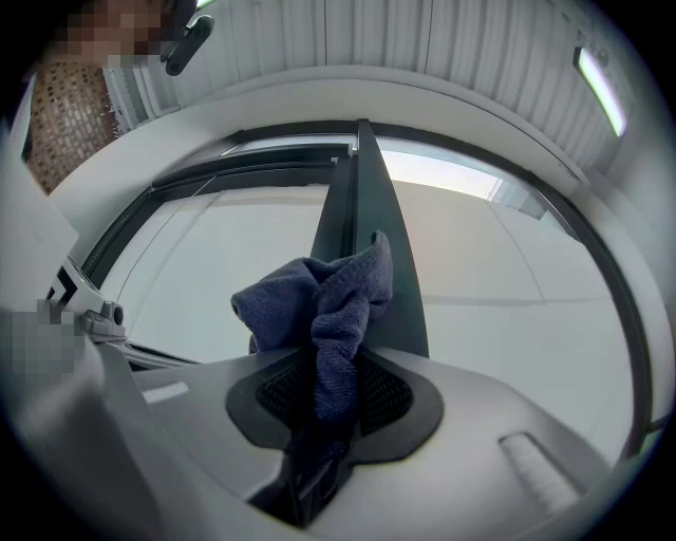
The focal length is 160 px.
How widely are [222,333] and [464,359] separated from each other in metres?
0.348

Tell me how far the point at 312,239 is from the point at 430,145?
1.214m

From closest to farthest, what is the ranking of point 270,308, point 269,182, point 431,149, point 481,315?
point 270,308
point 481,315
point 269,182
point 431,149

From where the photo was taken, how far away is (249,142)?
3.088 ft

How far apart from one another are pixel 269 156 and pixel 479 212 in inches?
24.23

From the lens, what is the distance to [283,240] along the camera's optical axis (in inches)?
11.87

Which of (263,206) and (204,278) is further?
(263,206)

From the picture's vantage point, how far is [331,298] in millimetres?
101

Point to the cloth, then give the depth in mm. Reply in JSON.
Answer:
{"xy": [321, 306], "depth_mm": 100}

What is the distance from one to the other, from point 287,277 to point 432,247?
288 mm

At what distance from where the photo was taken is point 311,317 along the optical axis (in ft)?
0.341

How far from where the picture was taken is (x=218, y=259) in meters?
0.274

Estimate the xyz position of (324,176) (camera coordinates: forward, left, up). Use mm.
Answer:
(396, 37, 239)

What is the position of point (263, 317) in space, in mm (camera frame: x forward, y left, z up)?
(95, 48, -33)

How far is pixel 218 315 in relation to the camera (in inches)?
8.18

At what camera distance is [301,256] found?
0.276 m

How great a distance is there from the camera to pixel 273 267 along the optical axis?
262 millimetres

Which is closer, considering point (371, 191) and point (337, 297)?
point (337, 297)
